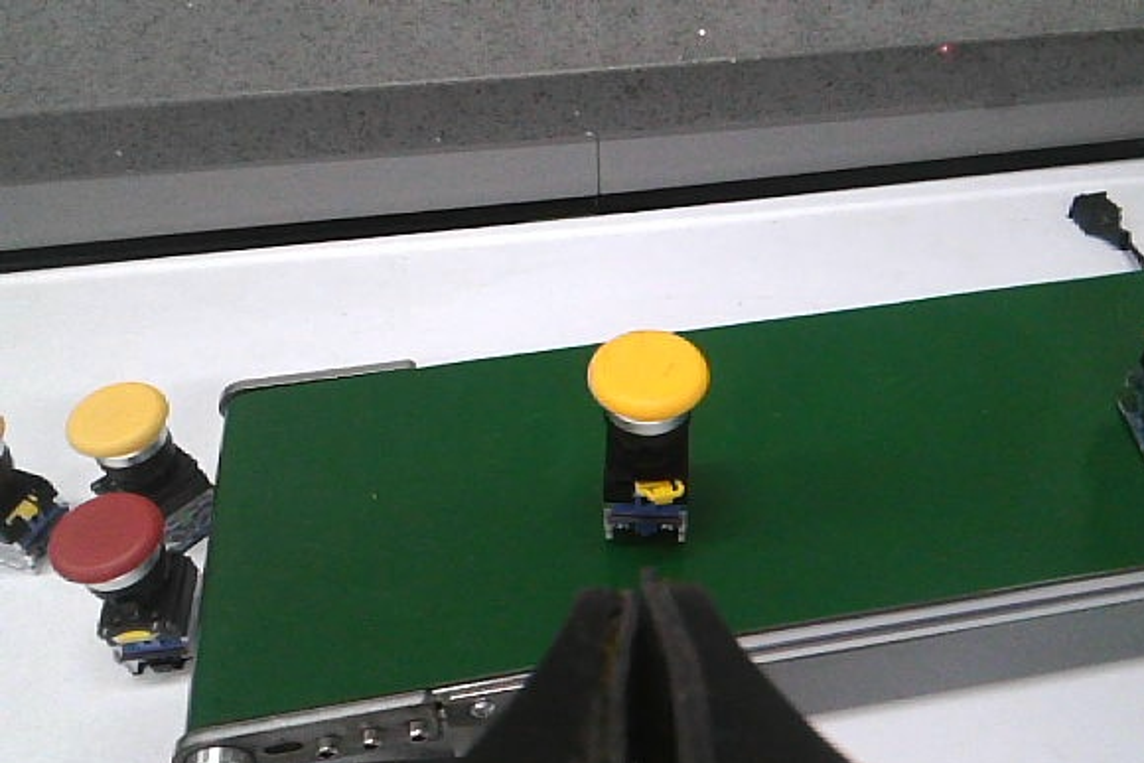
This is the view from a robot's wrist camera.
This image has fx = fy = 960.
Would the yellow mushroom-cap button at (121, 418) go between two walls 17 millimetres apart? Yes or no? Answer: No
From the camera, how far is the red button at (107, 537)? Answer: 346 millimetres
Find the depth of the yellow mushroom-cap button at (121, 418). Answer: 383 millimetres
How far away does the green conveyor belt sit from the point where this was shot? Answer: 376 millimetres
